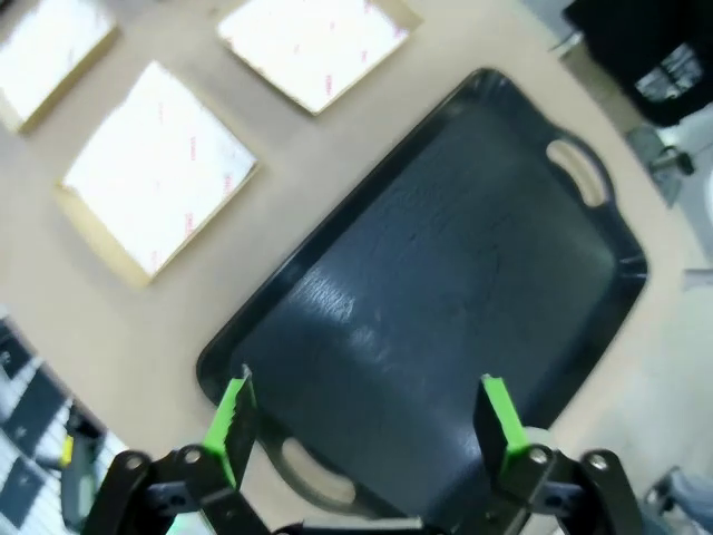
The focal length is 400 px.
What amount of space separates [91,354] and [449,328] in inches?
12.66

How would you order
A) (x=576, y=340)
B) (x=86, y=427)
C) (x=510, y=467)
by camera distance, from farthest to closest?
(x=86, y=427) → (x=576, y=340) → (x=510, y=467)

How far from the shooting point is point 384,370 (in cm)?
33.9

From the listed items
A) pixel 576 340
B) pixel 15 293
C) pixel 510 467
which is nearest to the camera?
pixel 510 467

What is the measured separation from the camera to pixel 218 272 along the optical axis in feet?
1.050

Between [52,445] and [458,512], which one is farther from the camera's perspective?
[52,445]

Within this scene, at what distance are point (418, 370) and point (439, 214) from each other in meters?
0.137

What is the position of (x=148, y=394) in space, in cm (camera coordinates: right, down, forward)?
(-18.2, 10.3, 31.1)

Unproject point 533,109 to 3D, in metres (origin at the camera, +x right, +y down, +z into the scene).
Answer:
(0.167, -0.158, 0.337)

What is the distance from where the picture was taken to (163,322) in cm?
31.3

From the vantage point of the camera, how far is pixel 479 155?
35.0 centimetres

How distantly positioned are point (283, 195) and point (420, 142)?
0.125 m

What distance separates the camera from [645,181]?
0.393 meters

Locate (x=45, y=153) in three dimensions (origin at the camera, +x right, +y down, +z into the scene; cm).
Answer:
(-29.6, -11.6, 28.9)

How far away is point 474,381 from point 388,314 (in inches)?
4.13

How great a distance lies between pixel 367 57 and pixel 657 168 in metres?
1.061

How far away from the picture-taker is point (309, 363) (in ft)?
1.078

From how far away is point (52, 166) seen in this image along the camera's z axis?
0.955ft

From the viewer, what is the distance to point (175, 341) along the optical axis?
0.315 meters

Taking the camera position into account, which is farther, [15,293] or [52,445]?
[52,445]

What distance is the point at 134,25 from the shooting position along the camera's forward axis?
0.980 feet

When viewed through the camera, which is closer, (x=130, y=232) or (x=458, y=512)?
(x=130, y=232)

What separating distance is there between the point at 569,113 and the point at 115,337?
0.502m
